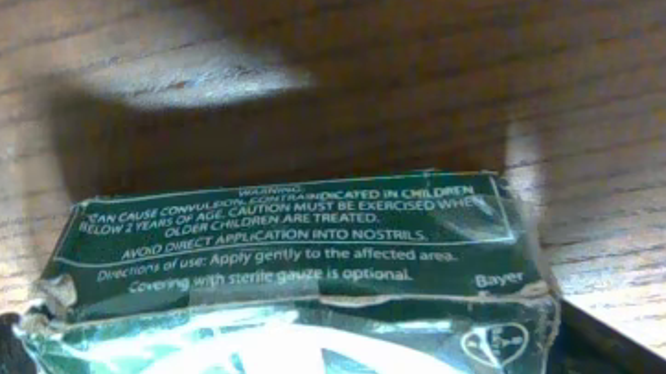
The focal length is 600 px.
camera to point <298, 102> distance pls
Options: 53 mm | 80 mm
80 mm
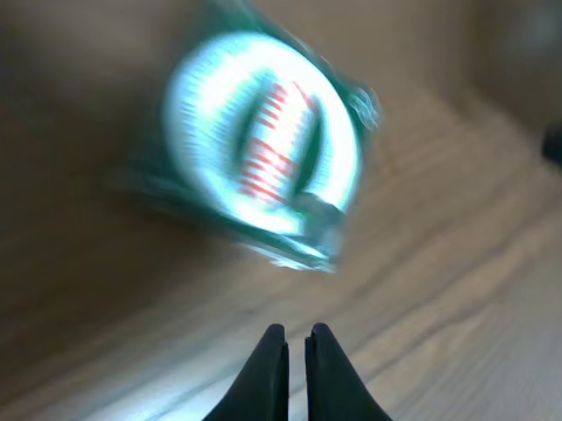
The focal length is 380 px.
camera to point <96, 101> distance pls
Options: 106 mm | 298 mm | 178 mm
106 mm
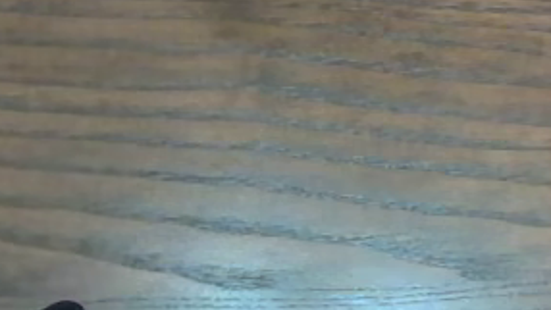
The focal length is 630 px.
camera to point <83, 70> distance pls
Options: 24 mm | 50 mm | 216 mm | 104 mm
216 mm
